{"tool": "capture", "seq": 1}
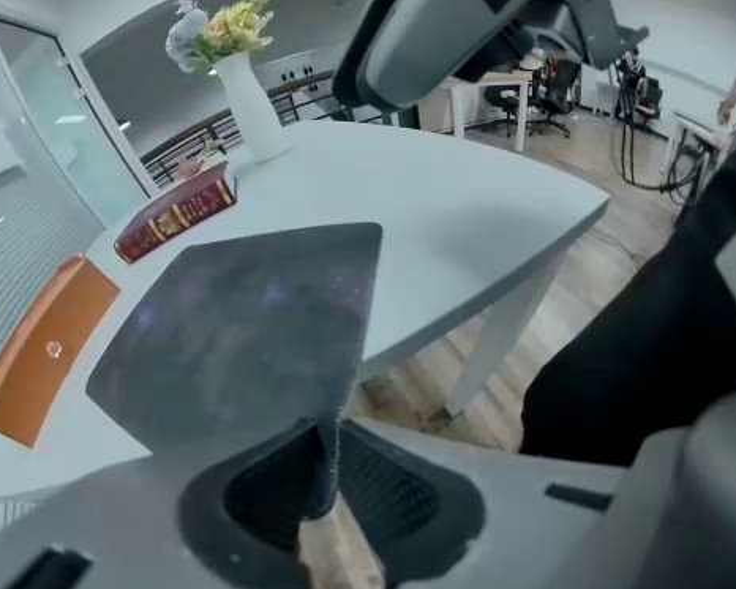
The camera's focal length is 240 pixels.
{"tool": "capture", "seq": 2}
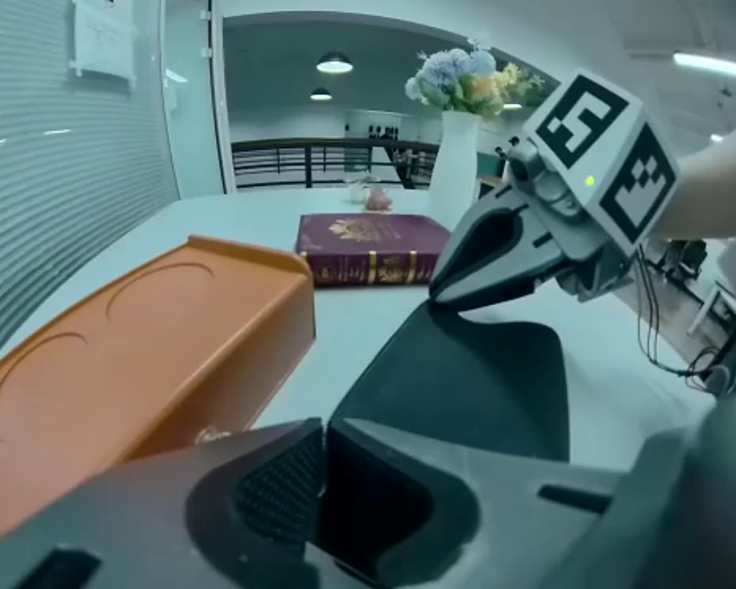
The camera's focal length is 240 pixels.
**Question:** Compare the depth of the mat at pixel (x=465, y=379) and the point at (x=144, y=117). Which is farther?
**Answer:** point at (x=144, y=117)

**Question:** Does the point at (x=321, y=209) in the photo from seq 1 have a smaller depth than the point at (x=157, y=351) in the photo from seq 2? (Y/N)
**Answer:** N

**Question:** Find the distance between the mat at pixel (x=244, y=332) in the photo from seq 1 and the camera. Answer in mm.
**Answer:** 141

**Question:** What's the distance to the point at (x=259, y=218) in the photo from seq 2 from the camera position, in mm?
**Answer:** 478

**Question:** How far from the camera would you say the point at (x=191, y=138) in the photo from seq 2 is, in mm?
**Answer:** 1185

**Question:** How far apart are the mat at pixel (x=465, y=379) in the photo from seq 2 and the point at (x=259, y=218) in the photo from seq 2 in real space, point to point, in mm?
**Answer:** 497

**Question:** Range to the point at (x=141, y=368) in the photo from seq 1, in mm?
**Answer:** 130

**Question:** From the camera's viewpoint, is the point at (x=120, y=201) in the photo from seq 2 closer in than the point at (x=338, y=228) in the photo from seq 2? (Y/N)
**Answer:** N

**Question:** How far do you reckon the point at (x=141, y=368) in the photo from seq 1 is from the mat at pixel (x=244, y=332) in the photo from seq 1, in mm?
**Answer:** 100

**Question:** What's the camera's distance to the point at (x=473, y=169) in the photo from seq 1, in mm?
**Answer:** 247

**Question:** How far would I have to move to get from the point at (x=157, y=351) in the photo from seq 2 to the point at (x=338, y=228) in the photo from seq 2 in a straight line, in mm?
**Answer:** 268

